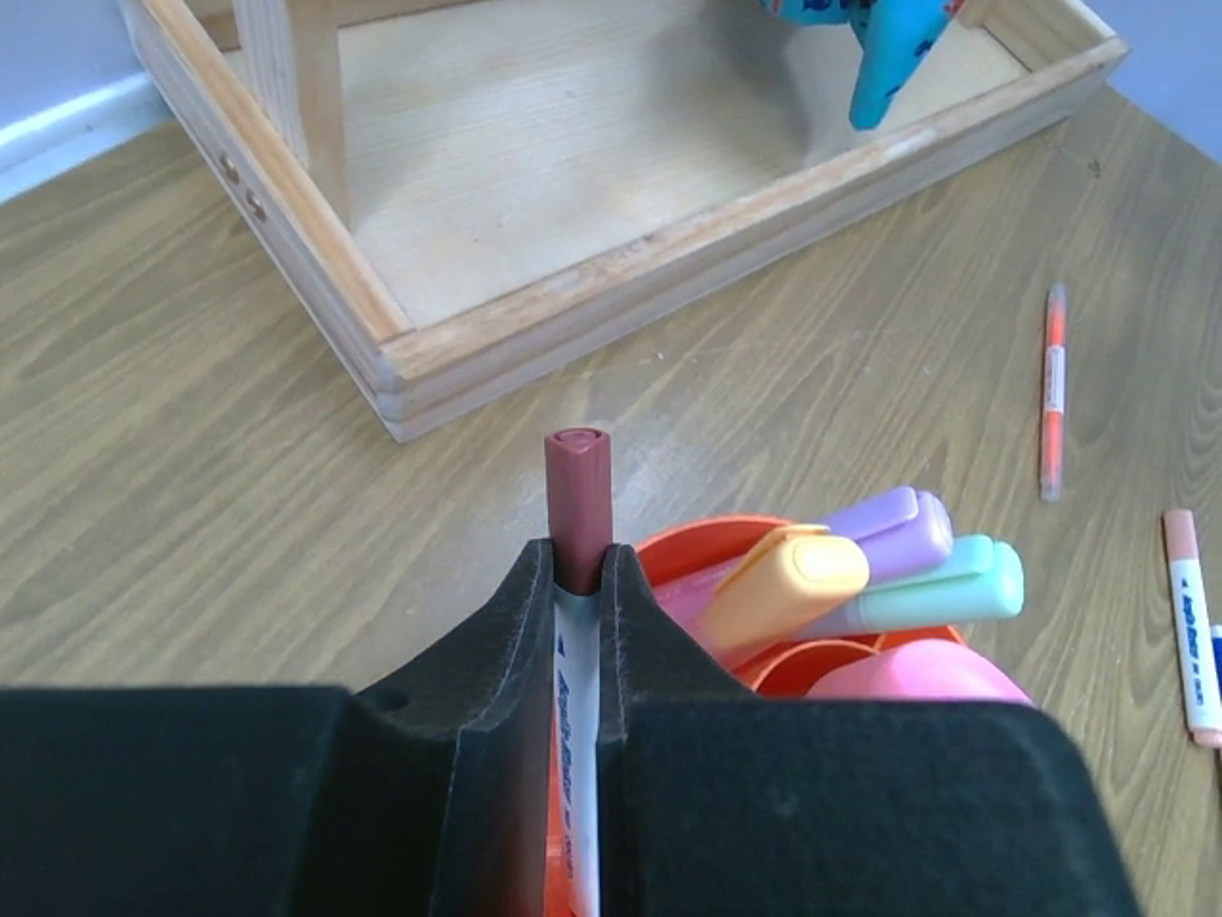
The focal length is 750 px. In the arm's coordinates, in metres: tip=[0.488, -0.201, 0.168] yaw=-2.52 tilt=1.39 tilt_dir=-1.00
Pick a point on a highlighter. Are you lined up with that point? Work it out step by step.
Highlighter: pixel (799, 572)
Going straight down, the gripper lands at: (584, 561)
Offset right in the image ~ 0.046 m
Offset up in the image ~ 0.001 m
Image right, in the arm's axes = (cos(yaw), sin(yaw)) = (cos(-2.52), sin(-2.52)) = (-0.813, -0.582)
Image up, in the arm's axes = (-sin(yaw), cos(yaw)) = (0.582, -0.813)
Move = offset right * image right + offset up * image up = 0.046 * (-0.813, -0.582) + 0.001 * (0.582, -0.813) = (-0.037, -0.028) m
Goal = tip + move = (0.488, -0.201) + (-0.037, -0.028) = (0.451, -0.229) m
Distance to move = sqrt((-0.037)**2 + (-0.028)**2) = 0.046 m
Lined up (within 0.02 m)? 0.046 >= 0.02, so no
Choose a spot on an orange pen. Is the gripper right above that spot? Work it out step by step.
Orange pen: pixel (1054, 325)
Going straight down, the gripper lands at: (584, 561)
Offset right in the image ~ 0.305 m
Offset up in the image ~ 0.225 m
Image right, in the arm's axes = (cos(yaw), sin(yaw)) = (cos(-2.52), sin(-2.52)) = (-0.813, -0.582)
Image up, in the arm's axes = (-sin(yaw), cos(yaw)) = (0.582, -0.813)
Move = offset right * image right + offset up * image up = 0.305 * (-0.813, -0.582) + 0.225 * (0.582, -0.813) = (-0.117, -0.360) m
Goal = tip + move = (0.488, -0.201) + (-0.117, -0.360) = (0.371, -0.561) m
Distance to move = sqrt((-0.117)**2 + (-0.360)**2) = 0.379 m
Lined up (within 0.02 m)? 0.379 >= 0.02, so no
